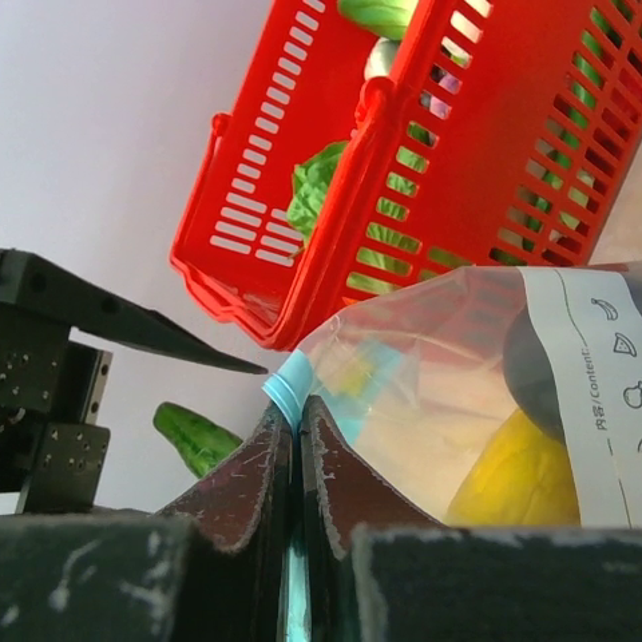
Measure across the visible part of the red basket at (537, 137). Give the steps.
Real size ≈ 37.9 cm
Edges: (199, 174), (625, 174)
Size in the image = 625 − 199 = 426 px
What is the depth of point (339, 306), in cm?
33.0
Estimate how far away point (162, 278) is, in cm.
77.4
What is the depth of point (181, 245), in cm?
58.5
